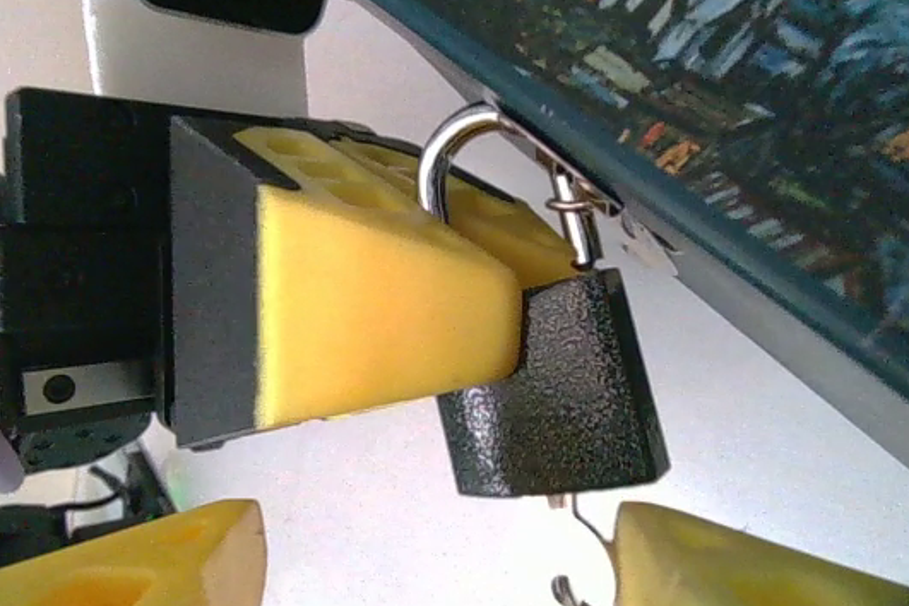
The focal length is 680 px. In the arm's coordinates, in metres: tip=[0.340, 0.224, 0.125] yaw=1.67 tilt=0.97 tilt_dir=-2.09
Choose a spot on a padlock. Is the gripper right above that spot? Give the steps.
Padlock: at (570, 425)
Going straight down, the gripper lands at: (787, 439)
Offset right in the image ≈ 0.014 m, ignoring height (the point only appears left of the landing spot because of the viewpoint)
Offset up in the image ≈ 0.016 m
Image right, in the arm's axes = (cos(yaw), sin(yaw)) = (cos(1.67), sin(1.67)) = (-0.099, 0.995)
Image up, in the arm's axes = (-sin(yaw), cos(yaw)) = (-0.995, -0.099)
Move = offset right × image right + offset up × image up = 0.014 × (-0.099, 0.995) + 0.016 × (-0.995, -0.099) = (-0.017, 0.012) m
Target = tip + move = (0.340, 0.224) + (-0.017, 0.012) = (0.323, 0.236) m
Length of the move = √((-0.017)² + 0.012²) = 0.021 m
Lined up (within 0.02 m)? 0.021 ≥ 0.02, so no
